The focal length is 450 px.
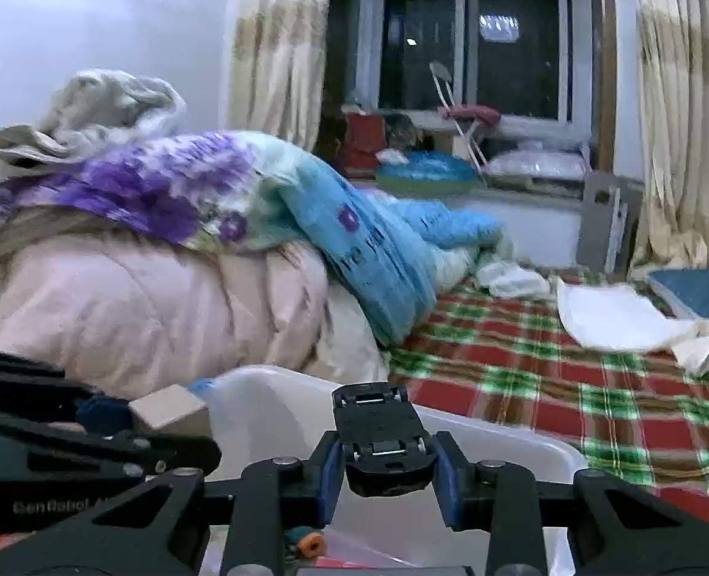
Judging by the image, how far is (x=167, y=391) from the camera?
0.199 m

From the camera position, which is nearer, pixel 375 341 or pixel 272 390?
pixel 272 390

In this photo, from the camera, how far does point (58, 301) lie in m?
0.431

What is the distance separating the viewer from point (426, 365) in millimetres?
689

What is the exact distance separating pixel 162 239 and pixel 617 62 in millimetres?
2036

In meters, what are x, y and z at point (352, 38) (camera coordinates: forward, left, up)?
(2.569, 0.036, 1.576)

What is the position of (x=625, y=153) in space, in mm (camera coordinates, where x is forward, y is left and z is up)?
(1710, -1186, 632)

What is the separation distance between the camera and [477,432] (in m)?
0.274

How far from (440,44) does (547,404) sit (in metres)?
2.543

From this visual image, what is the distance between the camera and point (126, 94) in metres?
0.560

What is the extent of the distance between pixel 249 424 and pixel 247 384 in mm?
34

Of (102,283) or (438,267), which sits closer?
(102,283)

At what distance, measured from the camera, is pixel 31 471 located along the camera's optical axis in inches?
3.80

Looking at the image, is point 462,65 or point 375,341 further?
point 462,65

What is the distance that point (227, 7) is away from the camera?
6.843 feet

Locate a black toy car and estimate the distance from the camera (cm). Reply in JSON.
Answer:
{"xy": [384, 444], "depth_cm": 12.7}

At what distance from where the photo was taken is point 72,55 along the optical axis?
1317mm

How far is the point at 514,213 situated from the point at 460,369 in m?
1.543
